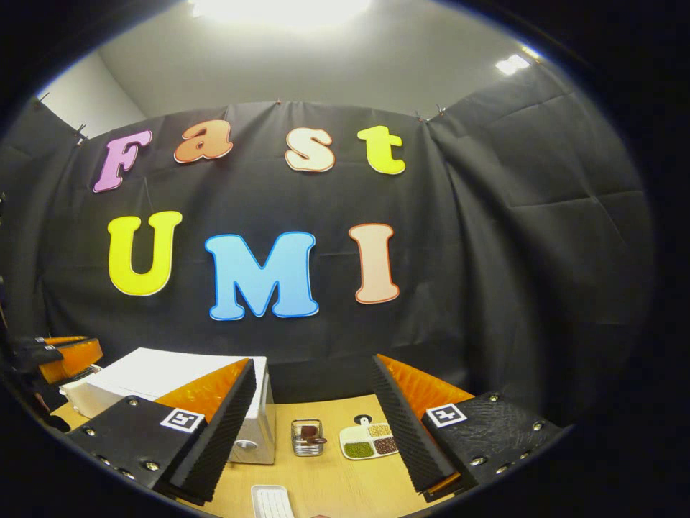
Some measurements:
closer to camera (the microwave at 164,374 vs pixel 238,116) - the microwave at 164,374
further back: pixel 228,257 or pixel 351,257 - pixel 351,257
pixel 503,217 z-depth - 61.2 centimetres
